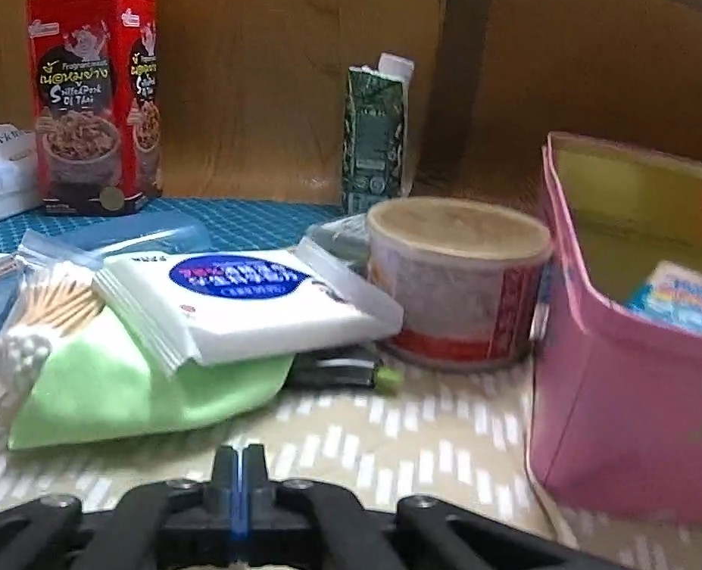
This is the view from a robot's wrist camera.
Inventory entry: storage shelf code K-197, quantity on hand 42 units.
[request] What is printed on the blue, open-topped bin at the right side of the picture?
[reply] The open-topped bin is pink, not blue.
[request] What depth does the camera see the spot at <59, 458> at in cm? Answer in a sentence.
[reply] Relative to the camera, the spot at <59, 458> sits at a depth of 17.0 centimetres.
[request] Am I right that the spot at <190, 191> is closer to the camera than the patterned tablecloth near <404, 444>, or not? Write 1 for yes and 0 for no.
[reply] 0
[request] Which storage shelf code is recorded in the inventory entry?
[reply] The recorded storage shelf code is K-197.
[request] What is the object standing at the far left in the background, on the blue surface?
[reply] It is a red and black food box with a picture of a filled bowl on its front.
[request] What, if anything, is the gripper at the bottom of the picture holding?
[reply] The gripper is not holding anything.
